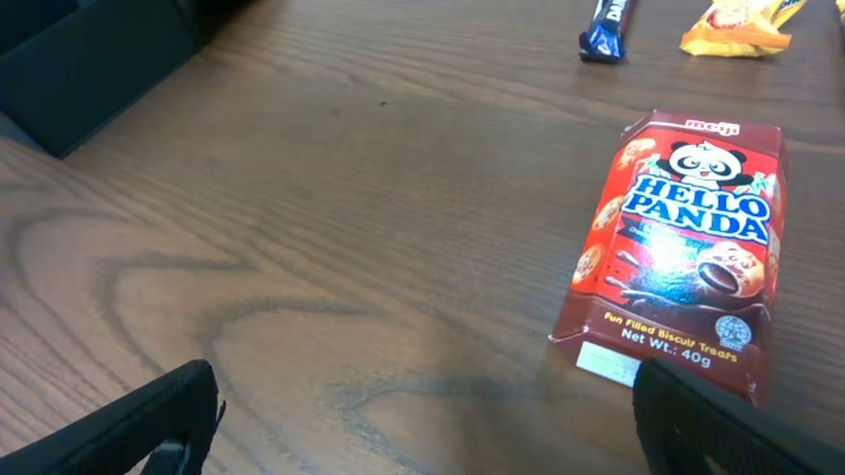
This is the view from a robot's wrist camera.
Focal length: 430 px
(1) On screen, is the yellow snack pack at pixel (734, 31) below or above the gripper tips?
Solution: above
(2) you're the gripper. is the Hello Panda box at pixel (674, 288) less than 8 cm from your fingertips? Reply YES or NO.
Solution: NO
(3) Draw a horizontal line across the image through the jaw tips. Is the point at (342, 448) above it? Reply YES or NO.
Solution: NO
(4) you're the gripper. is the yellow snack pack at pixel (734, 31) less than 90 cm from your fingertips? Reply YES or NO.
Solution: YES
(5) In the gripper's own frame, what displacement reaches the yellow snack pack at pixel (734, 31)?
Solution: right: 21.5 cm / up: 7.8 cm / forward: 25.3 cm
